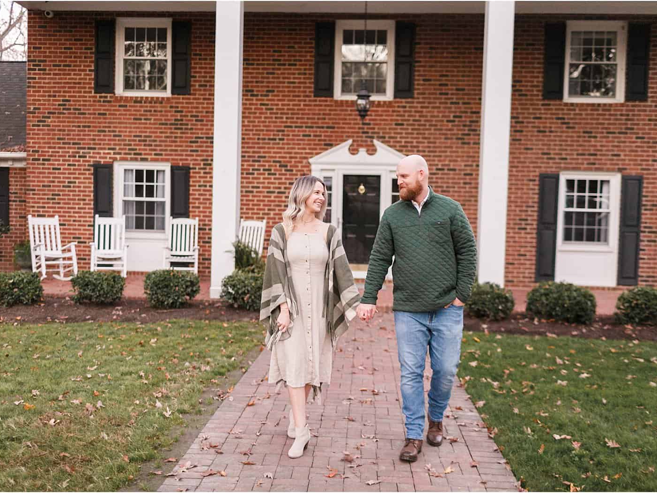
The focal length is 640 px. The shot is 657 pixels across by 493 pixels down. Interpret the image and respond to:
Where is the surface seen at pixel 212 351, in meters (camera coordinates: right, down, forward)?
(-1.24, 1.12, 6.90)

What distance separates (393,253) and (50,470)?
96.2 inches

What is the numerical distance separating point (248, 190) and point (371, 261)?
8.74m

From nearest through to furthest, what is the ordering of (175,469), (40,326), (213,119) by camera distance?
(175,469), (40,326), (213,119)

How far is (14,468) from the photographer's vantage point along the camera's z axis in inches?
148

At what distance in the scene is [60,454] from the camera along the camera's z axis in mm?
3948

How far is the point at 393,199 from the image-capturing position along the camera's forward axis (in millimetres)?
12610

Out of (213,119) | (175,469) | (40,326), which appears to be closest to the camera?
(175,469)

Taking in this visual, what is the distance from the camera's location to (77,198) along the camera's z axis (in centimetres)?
1283

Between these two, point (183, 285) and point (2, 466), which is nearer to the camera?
point (2, 466)

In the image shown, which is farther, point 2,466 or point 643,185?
point 643,185

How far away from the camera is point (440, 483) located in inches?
146

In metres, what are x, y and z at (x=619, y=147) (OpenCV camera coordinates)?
(5.55, -1.89, 12.25)

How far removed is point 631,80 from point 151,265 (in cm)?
992

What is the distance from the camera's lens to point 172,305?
30.6ft

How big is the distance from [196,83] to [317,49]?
2.45 meters

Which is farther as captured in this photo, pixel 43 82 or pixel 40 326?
pixel 43 82

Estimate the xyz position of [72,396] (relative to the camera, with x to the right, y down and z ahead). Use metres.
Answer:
(-2.04, 1.20, 5.15)

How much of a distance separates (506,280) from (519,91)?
3.62 meters

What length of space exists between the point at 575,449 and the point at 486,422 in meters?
0.70

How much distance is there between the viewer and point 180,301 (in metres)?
9.29

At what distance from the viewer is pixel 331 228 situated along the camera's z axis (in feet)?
13.6

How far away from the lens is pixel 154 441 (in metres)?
4.22
